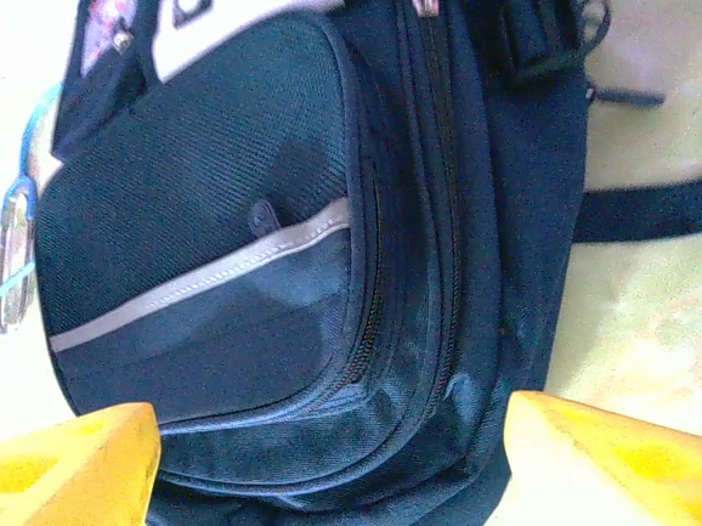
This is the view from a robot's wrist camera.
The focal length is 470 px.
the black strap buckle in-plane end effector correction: 8.3 cm to the right and 7.1 cm up
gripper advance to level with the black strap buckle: 12.0 cm
